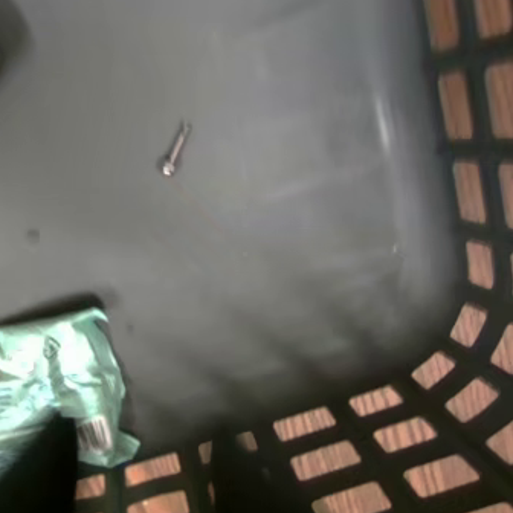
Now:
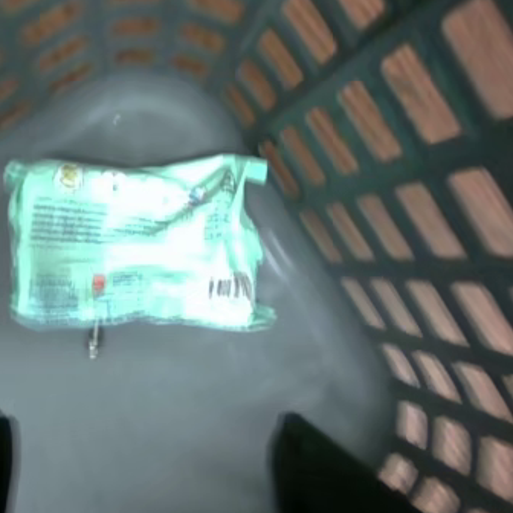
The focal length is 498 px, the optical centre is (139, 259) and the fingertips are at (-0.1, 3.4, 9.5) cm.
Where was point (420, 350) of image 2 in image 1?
out of view
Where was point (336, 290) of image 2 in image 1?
[442, 176]
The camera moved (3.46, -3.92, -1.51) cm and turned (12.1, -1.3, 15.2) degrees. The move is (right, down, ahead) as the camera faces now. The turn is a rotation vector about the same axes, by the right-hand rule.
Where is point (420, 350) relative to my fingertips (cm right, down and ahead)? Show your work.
In image 1: out of view, so can't triangulate
Depth ≈ 19.4 cm
Right of the camera ≈ 11.1 cm
Down from the camera ≈ 3.6 cm
From the fingertips = (right, down, depth) - fingertips = (11.1, 3.6, 19.4) - (-0.1, 3.4, 9.5) = (11.2, 0.2, 9.9) cm
Would the fingertips close on that exact spot? no
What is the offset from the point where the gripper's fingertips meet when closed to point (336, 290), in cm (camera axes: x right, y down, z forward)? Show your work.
In image 1: (442, 176)
Lens distortion: small
Corrected for the turn = (442, 176) rotated by (-12.1, 1.3, -15.2) degrees = (430, 204)
Parallax in x = 430 - 336 = 94 px
Pixels from centre = 430 - 139 = 291 px
Depth = (focal length * move right - pixels from centre * move ahead) / parallax = (498 * 3.46 - 291 * (-1.51)) / 94 = (1723.08 - (-439.41)) / 94 = 2162.49 / 94 = 23.0 cm
Right of the camera = (x - centre x) * depth / focal length = (336 - 139) * 23.0 / 498 = 9.1 cm
Down from the camera = (y - centre y) * depth / focal length = (290 - 259) * 23.0 / 498 = 1.4 cm
From the fingertips = (right, down, depth) - fingertips = (9.1, 1.4, 23.0) - (-0.1, 3.4, 9.5) = (9.2, -2.0, 13.5) cm
Would the fingertips close on that exact spot? no
